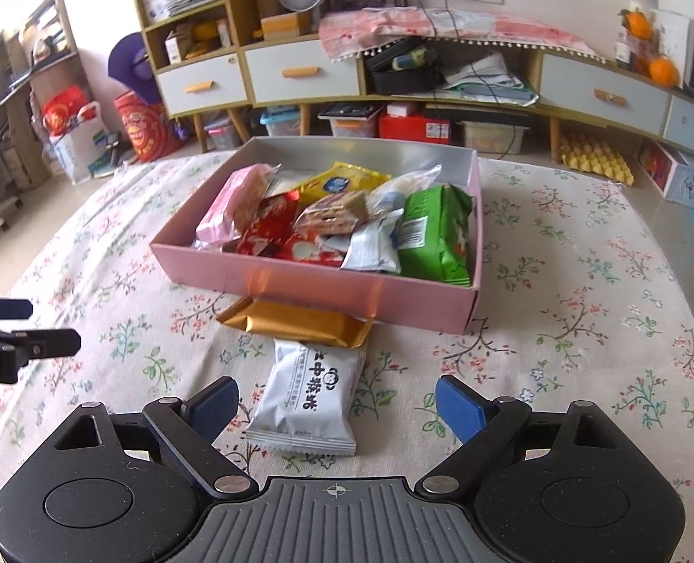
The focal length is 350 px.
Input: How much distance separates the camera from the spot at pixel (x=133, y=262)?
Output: 0.323m
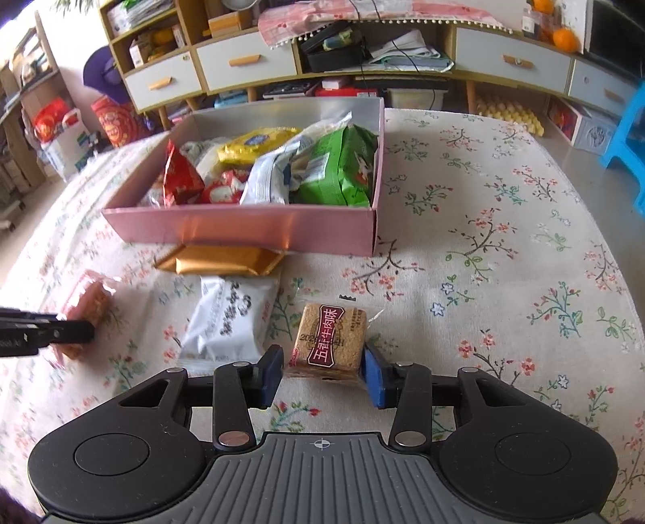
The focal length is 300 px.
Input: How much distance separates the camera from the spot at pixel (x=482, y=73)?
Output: 0.757m
